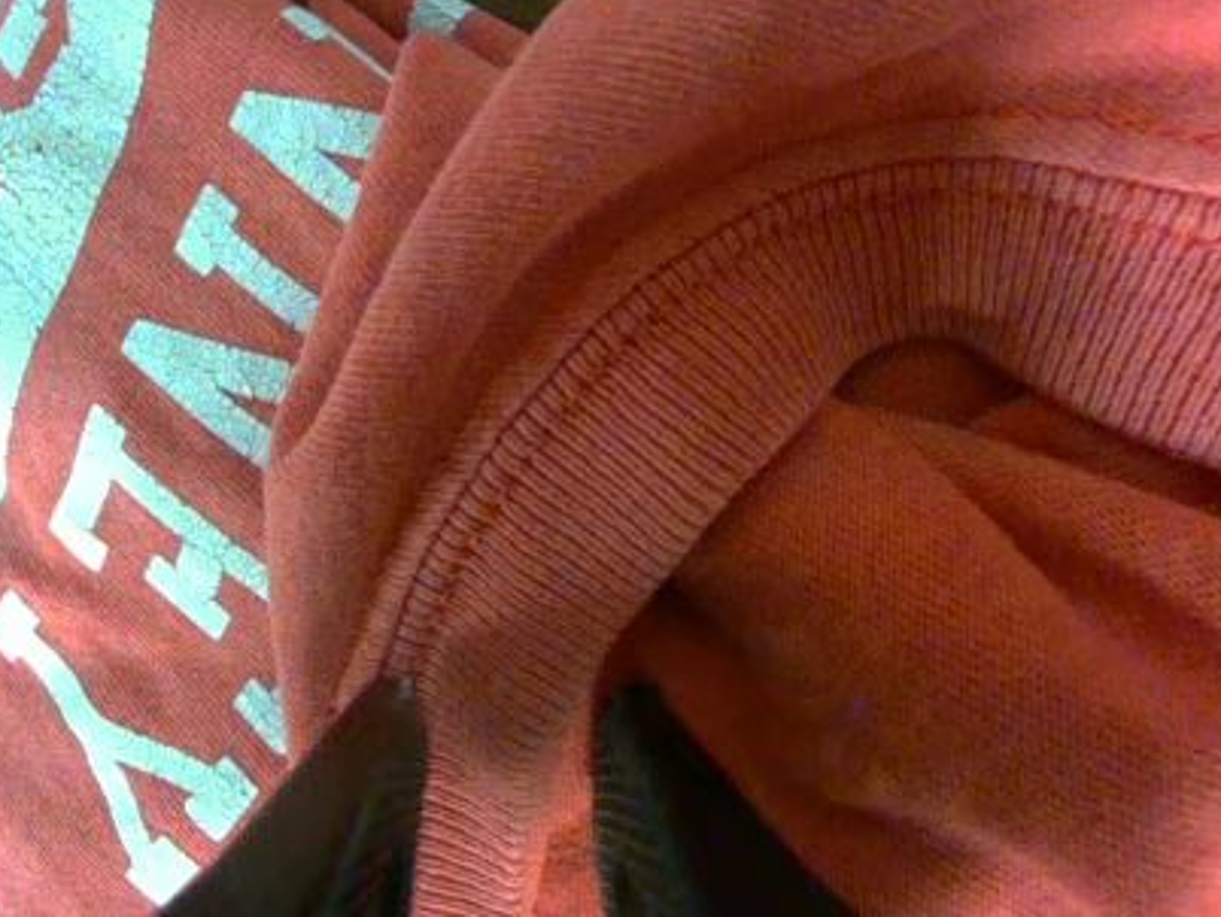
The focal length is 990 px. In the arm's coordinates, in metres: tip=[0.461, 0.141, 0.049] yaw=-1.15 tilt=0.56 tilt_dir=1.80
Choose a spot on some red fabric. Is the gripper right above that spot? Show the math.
Red fabric: at (867, 381)
Where the gripper would land: (502, 729)
Error right in the picture ≈ 0.025 m
Error up in the picture ≈ 0.034 m
Picture right, in the arm's axes = (cos(yaw), sin(yaw)) = (cos(-1.15), sin(-1.15)) = (0.408, -0.913)
Picture up, in the arm's axes = (-sin(yaw), cos(yaw)) = (0.913, 0.408)
Move = error right × picture right + error up × picture up = 0.025 × (0.408, -0.913) + 0.034 × (0.913, 0.408) = (0.041, -0.009) m
New position = tip + move = (0.461, 0.141) + (0.041, -0.009) = (0.502, 0.132) m
Distance to move = √(0.041² + (-0.009)²) = 0.042 m
Lined up (within 0.02 m)? 0.042 ≥ 0.02, so no
